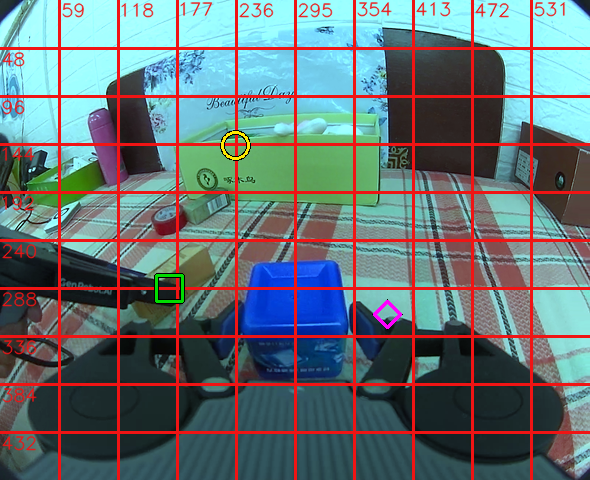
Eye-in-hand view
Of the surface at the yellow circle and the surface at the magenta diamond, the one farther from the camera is the surface at the yellow circle.
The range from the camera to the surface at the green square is 17 cm.
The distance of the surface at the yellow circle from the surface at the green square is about 21 cm.
